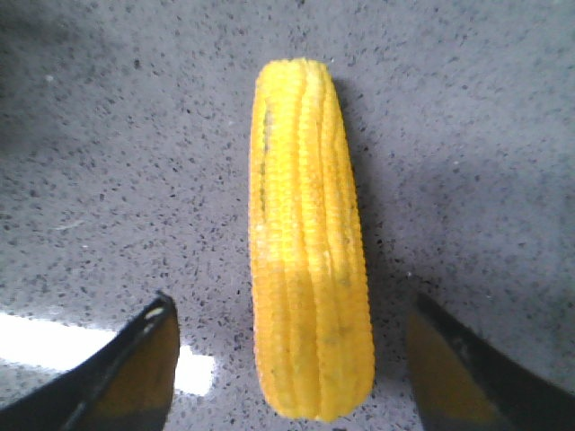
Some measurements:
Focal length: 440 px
hand lined up w/ the corn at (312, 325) to within 5 cm?

Yes

Given the gripper's current pointing direction, how far ahead of the fingertips is the corn? No need to be exact.

Approximately 5 cm

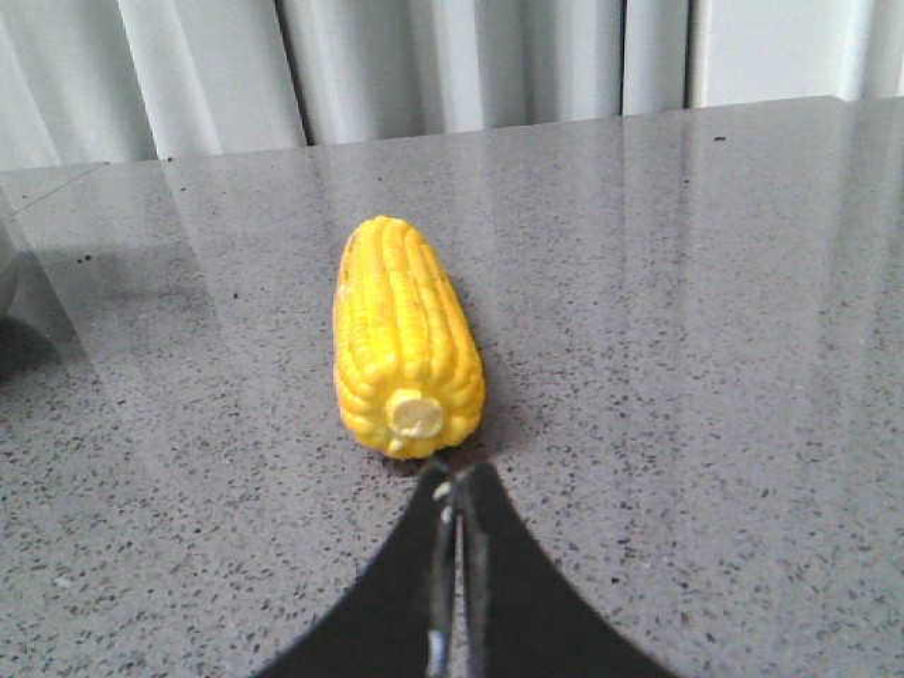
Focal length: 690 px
Given the gripper's current pointing direction, how far ahead of the fingertips is the corn? No need to be exact.

Approximately 10 cm

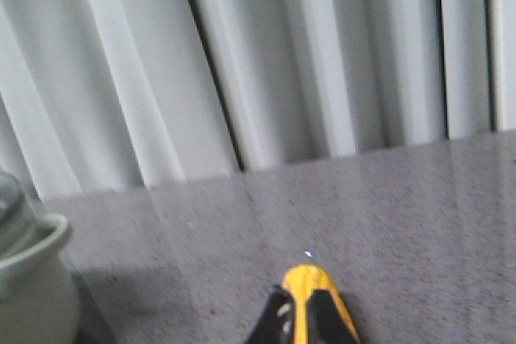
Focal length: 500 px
Given the gripper's current pointing direction, how far ahead of the fingertips is the pot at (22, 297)? No need to be exact.

Approximately 19 cm

